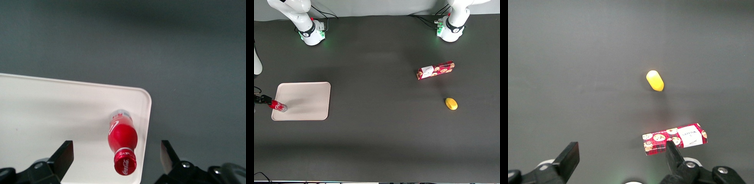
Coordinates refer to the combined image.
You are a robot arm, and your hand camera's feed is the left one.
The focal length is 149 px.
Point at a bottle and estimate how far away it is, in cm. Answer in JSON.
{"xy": [123, 140], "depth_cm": 19.9}
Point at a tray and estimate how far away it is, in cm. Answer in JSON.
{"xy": [57, 115], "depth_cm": 33.7}
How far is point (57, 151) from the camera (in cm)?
11.9
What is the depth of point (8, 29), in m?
0.31
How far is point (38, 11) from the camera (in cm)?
30.9
